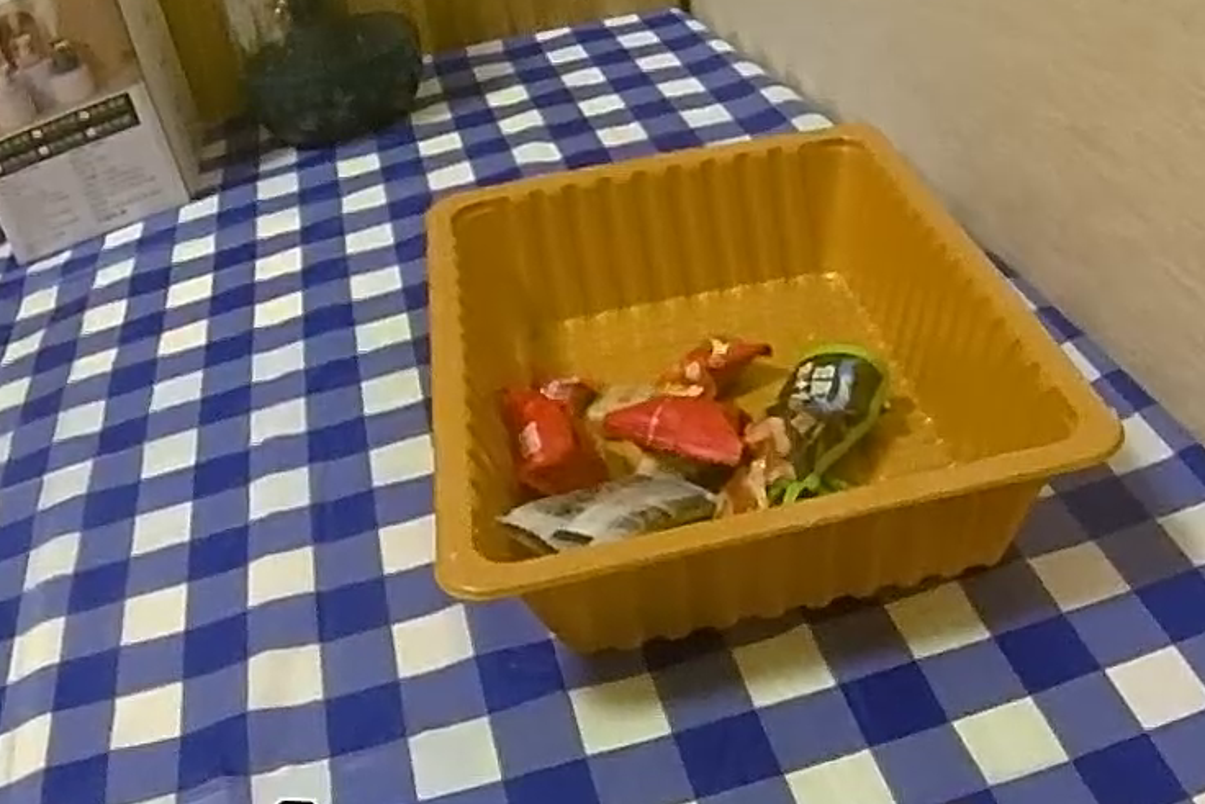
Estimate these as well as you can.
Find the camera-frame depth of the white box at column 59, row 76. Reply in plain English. About 0.688 m from the camera.
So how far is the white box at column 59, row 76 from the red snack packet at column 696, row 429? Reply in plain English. About 0.527 m, straight-line.
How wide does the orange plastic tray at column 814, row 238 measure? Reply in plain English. Approximately 0.215 m.
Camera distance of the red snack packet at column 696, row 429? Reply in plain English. About 0.437 m.
